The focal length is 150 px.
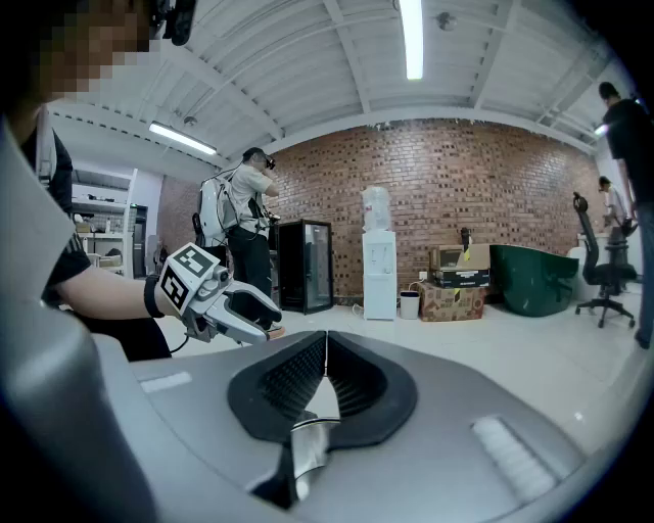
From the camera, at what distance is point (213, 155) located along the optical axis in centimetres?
237.2

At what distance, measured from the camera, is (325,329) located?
50.22 inches

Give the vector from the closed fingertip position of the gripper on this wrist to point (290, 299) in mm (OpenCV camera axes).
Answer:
(-433, 474, 1670)

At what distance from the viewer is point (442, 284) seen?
121.6 cm

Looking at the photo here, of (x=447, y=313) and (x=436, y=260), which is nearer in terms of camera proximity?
(x=447, y=313)

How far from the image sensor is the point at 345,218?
1906 mm

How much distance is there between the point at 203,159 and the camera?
2.373 metres

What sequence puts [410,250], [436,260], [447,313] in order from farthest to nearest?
[410,250] → [436,260] → [447,313]

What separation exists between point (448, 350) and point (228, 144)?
4.048 metres

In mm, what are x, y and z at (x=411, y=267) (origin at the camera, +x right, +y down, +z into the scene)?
(969, 132, 1655)

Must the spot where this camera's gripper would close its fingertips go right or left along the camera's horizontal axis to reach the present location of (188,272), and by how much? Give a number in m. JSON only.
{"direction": "left", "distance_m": 0.190}

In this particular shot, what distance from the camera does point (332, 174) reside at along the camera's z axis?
76.70 inches

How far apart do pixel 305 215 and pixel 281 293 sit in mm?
1103

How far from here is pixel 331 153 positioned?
1945 mm

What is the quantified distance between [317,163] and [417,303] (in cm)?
216.2

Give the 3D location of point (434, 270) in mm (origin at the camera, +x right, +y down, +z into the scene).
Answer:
(1128, 153, 1430)

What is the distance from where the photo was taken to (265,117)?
1775 mm

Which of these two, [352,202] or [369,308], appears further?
[352,202]

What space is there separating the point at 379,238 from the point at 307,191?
4.225 ft

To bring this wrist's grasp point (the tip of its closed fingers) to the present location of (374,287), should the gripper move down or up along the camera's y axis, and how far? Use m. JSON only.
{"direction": "down", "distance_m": 0.247}

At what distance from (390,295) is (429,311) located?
0.395 metres

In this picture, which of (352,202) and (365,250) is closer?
(365,250)

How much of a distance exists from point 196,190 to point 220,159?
1016mm

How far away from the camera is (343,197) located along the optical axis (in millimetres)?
1909

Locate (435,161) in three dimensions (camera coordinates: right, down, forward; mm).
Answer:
(1332, -1156, 1493)

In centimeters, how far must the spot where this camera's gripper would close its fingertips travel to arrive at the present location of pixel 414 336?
126.6

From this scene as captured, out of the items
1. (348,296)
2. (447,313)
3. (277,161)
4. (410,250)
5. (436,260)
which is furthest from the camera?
(277,161)
